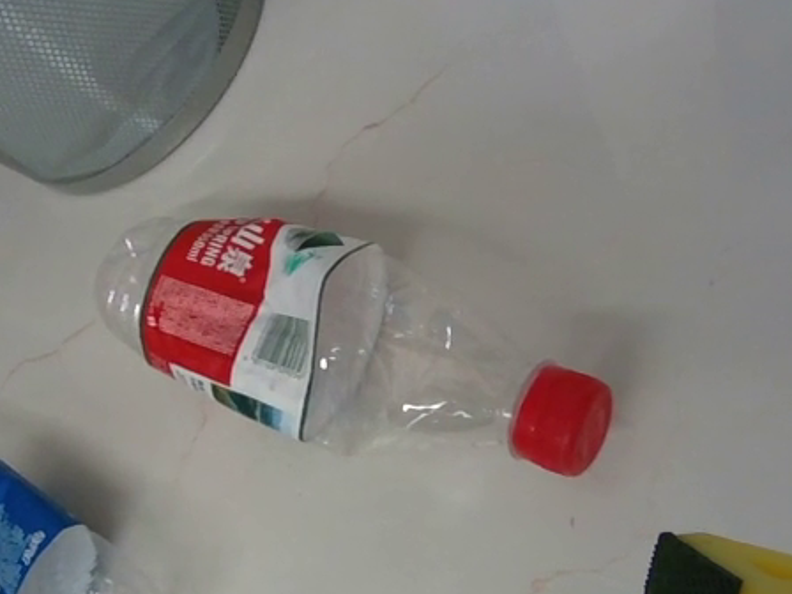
Input: which direction does the red cap at [561, 423] need to go to line up with the gripper, right or left as seen in the picture?
Output: Left.
Input: Would a 1.5 inches advance of the gripper push its fingertips past the spot where they're even with the red cap at [561, 423]? True or false?
Output: False.
